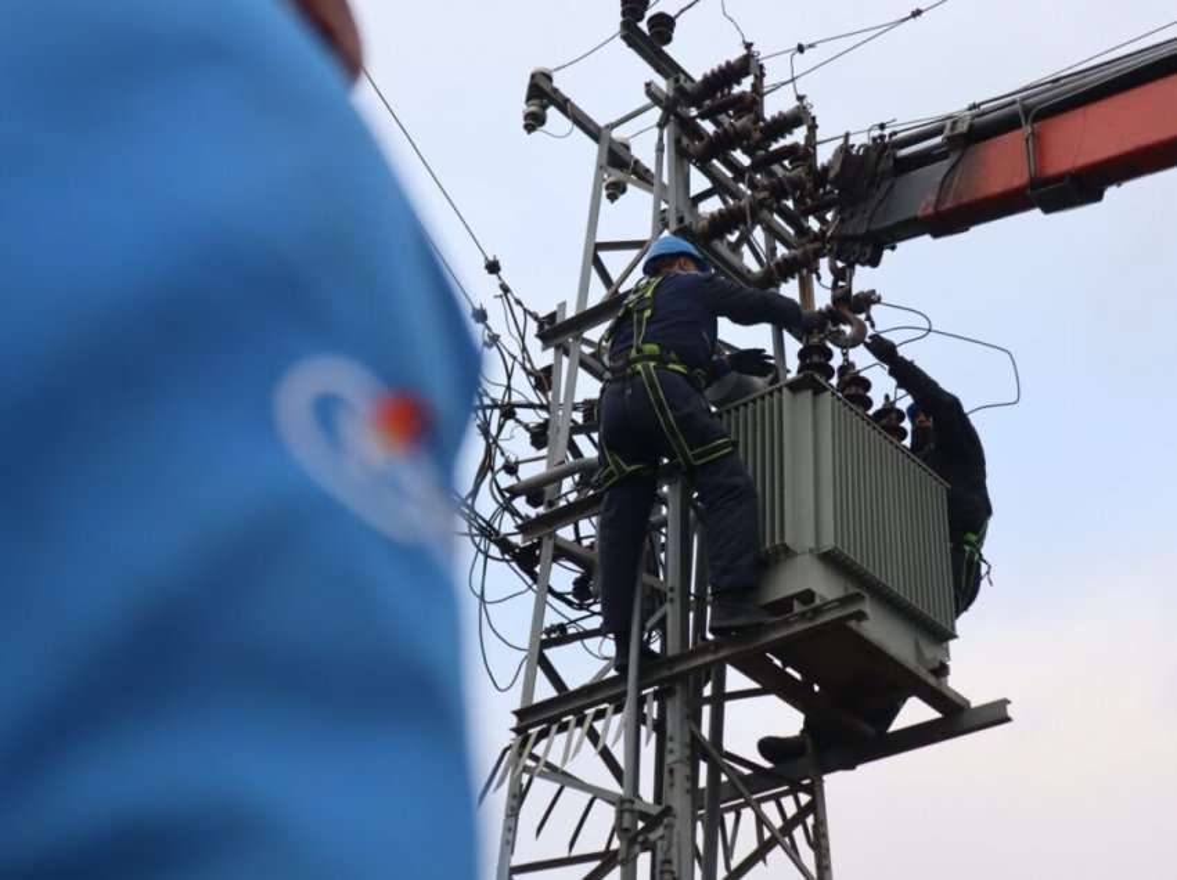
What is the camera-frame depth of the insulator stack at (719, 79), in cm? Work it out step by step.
Opposite edges: (685, 97), (755, 60)
True size parallel to the image plane: about 40.3 cm
Size in the image = sqrt((755 - 685)^2 + (97 - 60)^2) = 79 px
Focal length: about 1790 px
Depth = focal length * true size / size in the image = 1790 * 40.3 / 79 = 913.1 cm
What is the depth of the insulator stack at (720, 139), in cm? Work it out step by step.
Opposite edges: (694, 158), (756, 121)
True size parallel to the image plane: about 36.1 cm
Size in the image = sqrt((756 - 694)^2 + (158 - 121)^2) = 72 px
Depth = focal length * true size / size in the image = 1790 * 36.1 / 72 = 897.5 cm
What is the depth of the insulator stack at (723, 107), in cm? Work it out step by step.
Opposite edges: (695, 113), (758, 98)
True size parallel to the image plane: about 32.9 cm
Size in the image = sqrt((758 - 695)^2 + (113 - 98)^2) = 65 px
Depth = focal length * true size / size in the image = 1790 * 32.9 / 65 = 906.0 cm
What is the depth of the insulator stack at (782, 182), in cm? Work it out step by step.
Opposite edges: (760, 191), (809, 171)
True size parallel to the image plane: about 27.0 cm
Size in the image = sqrt((809 - 760)^2 + (191 - 171)^2) = 53 px
Depth = focal length * true size / size in the image = 1790 * 27.0 / 53 = 911.9 cm
